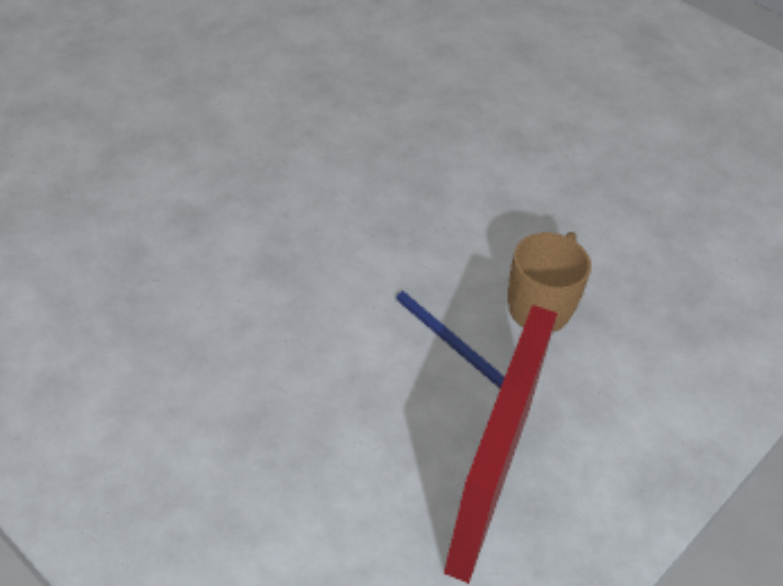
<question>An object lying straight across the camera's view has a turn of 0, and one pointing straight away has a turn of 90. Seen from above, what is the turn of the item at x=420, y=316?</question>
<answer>46 deg</answer>
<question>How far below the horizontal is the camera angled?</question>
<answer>49 deg</answer>
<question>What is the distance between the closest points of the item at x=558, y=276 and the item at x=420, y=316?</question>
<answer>0.062 meters</answer>
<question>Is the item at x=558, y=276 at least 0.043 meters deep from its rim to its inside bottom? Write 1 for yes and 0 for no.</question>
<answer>1</answer>
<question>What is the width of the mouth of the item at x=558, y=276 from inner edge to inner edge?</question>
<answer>0.069 meters</answer>
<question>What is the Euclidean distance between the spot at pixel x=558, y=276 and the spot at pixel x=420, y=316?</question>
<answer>0.151 meters</answer>
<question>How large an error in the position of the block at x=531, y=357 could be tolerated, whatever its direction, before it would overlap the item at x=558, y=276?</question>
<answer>0.089 meters</answer>
